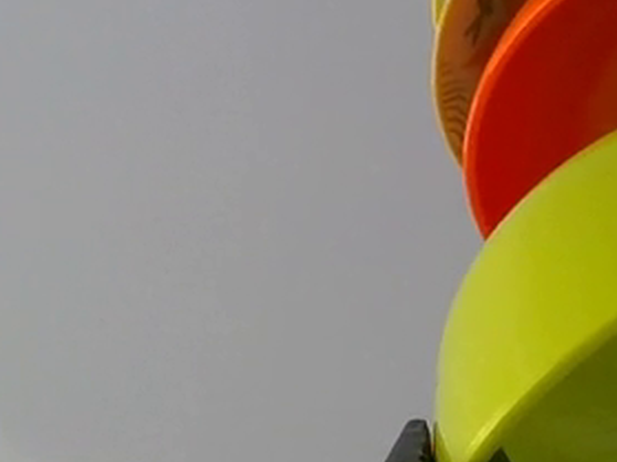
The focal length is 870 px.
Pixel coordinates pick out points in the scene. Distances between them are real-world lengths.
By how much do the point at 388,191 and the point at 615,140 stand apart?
0.391 metres

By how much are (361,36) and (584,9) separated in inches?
14.88

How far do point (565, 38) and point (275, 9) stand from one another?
0.394 meters

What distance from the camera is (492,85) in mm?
175

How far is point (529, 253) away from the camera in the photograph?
11.8 centimetres

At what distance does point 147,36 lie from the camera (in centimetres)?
55.8

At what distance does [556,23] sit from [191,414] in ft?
1.273

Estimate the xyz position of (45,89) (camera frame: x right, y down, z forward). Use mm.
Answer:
(-154, -83, 564)

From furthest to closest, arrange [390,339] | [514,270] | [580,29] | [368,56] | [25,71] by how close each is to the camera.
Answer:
[25,71], [368,56], [390,339], [580,29], [514,270]

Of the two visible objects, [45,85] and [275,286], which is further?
[45,85]

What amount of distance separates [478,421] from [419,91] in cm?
43.1

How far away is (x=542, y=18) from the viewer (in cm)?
16.3

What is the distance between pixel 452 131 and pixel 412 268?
0.287 metres

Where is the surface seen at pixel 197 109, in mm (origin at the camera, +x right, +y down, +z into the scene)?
(-63, -71, 542)

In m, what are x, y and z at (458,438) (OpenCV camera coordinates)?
(0.020, 0.027, 0.112)

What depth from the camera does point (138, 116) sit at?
0.548 meters

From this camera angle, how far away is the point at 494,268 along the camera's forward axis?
0.410 ft

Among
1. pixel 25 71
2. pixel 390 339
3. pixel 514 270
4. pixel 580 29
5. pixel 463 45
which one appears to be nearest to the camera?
pixel 514 270

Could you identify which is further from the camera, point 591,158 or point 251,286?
point 251,286

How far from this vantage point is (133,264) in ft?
1.742

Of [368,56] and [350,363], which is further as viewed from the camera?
[368,56]

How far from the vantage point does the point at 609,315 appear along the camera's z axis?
0.097m

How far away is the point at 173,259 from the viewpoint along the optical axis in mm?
527
